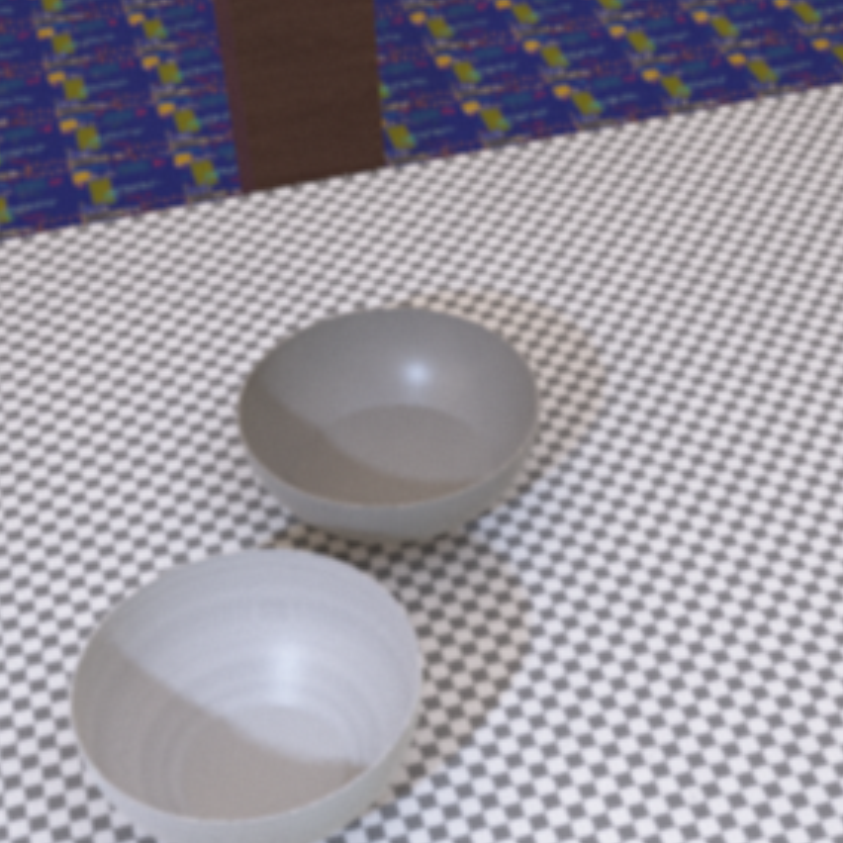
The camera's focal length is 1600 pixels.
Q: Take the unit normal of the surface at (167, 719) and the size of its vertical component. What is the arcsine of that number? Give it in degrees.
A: About 46 deg
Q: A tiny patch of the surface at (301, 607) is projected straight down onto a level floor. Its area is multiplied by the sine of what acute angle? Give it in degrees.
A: About 22 deg
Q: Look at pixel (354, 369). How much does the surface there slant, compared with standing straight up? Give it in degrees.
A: About 33 deg
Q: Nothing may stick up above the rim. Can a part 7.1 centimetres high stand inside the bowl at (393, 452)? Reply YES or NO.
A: NO
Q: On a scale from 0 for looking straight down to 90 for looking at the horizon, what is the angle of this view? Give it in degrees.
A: About 48 deg
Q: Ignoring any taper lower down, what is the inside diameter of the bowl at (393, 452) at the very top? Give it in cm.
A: About 15.5 centimetres
